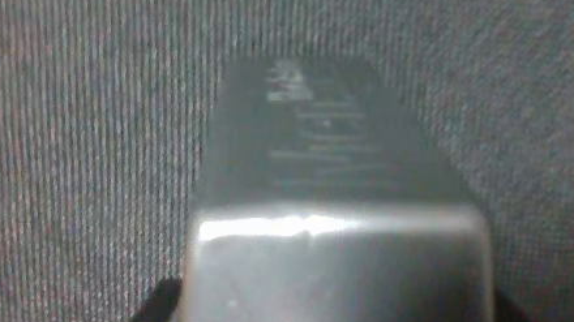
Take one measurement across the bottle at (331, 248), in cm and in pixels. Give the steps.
Real span: about 3.6 cm
Edge pixels: (187, 248), (491, 248)
Span in the image = 491 - 187 = 304 px
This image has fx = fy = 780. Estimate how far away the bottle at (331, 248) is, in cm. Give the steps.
Depth = focal length * real span / span in the image = 780 * 3.6 / 304 = 9.2 cm
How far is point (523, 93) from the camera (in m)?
0.204
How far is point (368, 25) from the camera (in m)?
0.200
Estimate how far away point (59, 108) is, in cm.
20.7
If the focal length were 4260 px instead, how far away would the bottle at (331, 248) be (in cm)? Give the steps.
Depth = focal length * real span / span in the image = 4260 * 3.6 / 304 = 50.4 cm
